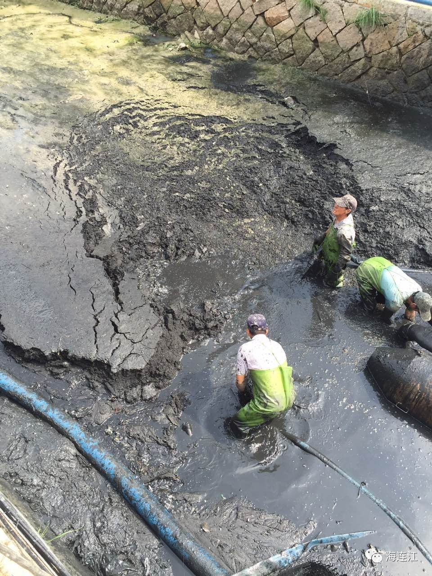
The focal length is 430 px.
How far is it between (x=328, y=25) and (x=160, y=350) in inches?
300

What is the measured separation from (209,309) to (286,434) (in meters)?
1.74

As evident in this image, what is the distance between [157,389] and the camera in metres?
4.63

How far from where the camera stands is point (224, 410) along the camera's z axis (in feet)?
14.9

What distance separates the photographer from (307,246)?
21.1ft

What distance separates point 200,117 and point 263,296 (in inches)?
160

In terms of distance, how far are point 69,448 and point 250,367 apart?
1828 millimetres

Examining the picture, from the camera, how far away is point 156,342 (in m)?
4.83

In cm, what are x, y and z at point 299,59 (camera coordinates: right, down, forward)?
(180, -491, 923)

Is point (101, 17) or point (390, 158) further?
point (101, 17)

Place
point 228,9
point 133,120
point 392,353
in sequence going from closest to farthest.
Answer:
point 392,353 → point 133,120 → point 228,9

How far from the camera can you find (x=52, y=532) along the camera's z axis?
3.48 meters

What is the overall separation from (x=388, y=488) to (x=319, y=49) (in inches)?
332

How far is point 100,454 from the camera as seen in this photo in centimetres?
380

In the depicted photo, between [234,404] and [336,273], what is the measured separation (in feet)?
7.70

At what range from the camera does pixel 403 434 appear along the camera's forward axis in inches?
177

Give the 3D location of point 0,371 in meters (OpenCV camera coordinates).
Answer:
(-2.14, 0.83, 4.27)

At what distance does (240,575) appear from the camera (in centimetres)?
321

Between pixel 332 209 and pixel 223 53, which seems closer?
pixel 332 209

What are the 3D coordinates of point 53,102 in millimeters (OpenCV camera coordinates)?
(-3035, -3463, 8023)

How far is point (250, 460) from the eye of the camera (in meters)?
4.19

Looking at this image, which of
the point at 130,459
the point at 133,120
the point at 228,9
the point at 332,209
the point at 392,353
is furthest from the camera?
the point at 228,9
